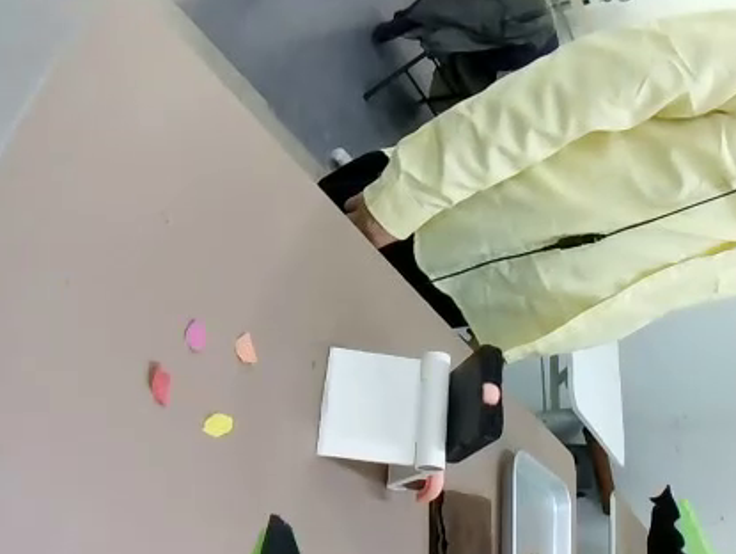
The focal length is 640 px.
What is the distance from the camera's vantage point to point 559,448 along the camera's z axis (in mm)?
1182

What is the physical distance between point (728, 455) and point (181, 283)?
12.285 feet

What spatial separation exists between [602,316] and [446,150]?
1.096ft

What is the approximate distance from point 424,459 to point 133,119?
14.04 inches

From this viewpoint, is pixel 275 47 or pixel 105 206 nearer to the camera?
pixel 105 206

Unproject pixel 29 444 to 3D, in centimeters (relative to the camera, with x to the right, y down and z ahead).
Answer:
(-19.3, 8.6, 31.7)

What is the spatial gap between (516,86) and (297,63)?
3.694ft

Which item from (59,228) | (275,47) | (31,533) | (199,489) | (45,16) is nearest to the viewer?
(31,533)

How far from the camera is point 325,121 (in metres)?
1.851

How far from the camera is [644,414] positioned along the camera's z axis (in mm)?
3694

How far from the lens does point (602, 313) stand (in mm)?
889

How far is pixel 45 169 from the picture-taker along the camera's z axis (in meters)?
0.363

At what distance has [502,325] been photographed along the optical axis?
95.4 centimetres

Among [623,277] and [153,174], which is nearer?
[153,174]

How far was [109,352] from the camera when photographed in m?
0.381

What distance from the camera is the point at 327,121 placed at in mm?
1862

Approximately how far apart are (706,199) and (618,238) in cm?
13.5

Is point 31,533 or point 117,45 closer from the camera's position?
point 31,533

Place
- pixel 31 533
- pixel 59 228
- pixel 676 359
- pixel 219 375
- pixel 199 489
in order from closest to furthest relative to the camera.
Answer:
pixel 31 533
pixel 59 228
pixel 199 489
pixel 219 375
pixel 676 359

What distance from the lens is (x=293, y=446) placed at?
1.681ft

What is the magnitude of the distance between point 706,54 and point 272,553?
797mm

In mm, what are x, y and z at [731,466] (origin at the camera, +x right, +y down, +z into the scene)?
(2127, 1079, 3210)

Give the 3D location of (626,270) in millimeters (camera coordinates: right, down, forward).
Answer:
(360, -15, 845)
